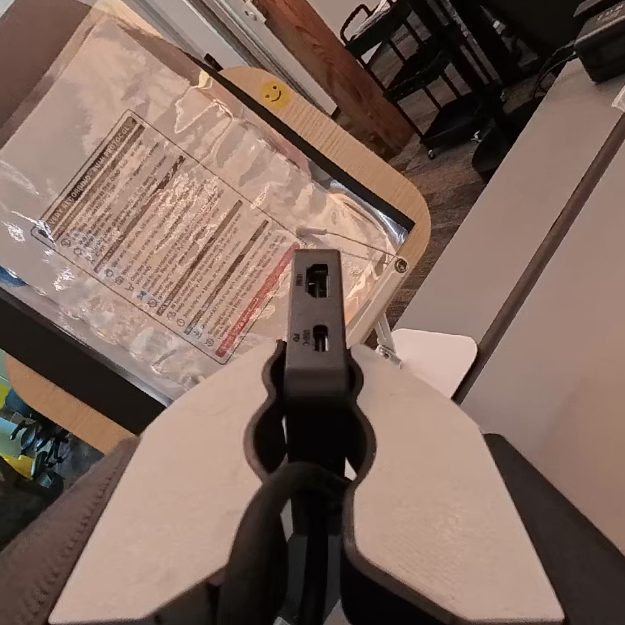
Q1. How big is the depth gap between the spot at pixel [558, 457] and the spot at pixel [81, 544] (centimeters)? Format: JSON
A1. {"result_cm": 29.6}

